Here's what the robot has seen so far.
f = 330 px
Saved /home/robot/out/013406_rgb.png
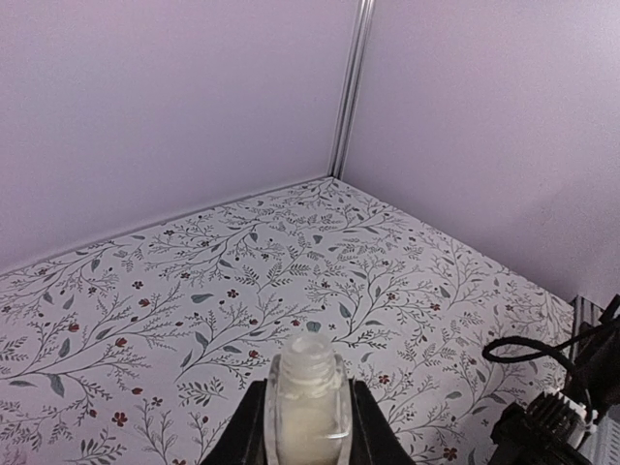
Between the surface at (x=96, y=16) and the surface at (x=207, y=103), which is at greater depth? The surface at (x=207, y=103)
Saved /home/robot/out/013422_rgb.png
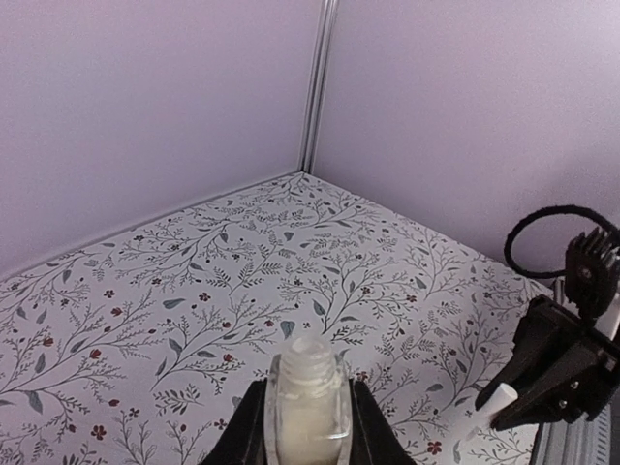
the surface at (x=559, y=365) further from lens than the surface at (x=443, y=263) No
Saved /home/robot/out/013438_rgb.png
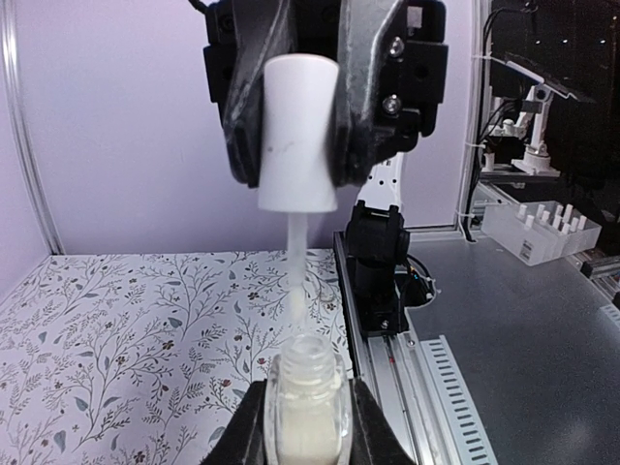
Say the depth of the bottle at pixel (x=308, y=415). Approximately 7.0 cm
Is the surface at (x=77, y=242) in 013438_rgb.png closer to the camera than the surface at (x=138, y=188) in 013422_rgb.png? No
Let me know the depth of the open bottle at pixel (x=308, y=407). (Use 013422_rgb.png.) Approximately 7.0 cm
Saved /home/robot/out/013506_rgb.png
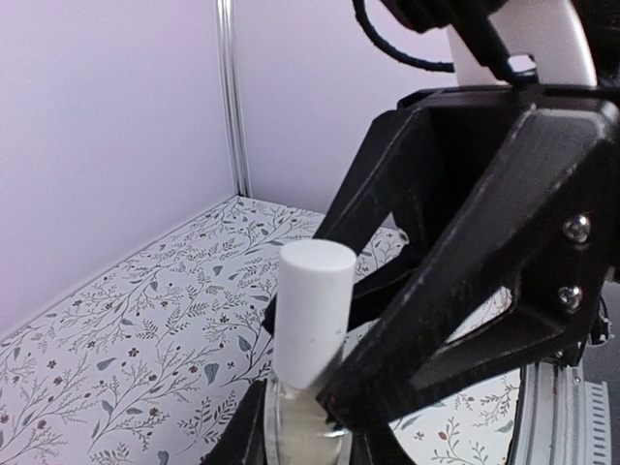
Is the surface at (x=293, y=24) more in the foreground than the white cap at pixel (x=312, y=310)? No
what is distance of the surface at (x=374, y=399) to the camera Approximately 5.9 cm
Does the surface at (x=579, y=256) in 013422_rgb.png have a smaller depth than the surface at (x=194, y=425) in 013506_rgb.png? Yes
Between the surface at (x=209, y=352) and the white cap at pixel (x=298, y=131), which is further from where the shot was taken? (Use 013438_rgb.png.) The surface at (x=209, y=352)
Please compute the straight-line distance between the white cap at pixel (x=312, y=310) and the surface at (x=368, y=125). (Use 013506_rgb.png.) Approximately 64.9 cm
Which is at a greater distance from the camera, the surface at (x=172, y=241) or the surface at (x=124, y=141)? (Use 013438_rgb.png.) The surface at (x=172, y=241)
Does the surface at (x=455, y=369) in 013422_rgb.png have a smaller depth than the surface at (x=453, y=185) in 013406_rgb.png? Yes
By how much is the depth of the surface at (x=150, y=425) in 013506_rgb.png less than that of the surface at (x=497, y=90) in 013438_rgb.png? 25.4 cm
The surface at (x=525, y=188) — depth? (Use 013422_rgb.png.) Approximately 59.9 cm
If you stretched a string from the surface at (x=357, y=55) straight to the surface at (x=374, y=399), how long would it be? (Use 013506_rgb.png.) Approximately 66.6 cm
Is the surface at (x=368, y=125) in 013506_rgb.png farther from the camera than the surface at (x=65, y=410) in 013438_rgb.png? Yes
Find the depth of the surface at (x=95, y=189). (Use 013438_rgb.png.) Approximately 65.2 cm
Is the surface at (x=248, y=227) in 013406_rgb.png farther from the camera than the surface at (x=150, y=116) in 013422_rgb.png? Yes
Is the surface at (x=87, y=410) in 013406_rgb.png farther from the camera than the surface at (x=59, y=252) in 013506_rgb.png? No
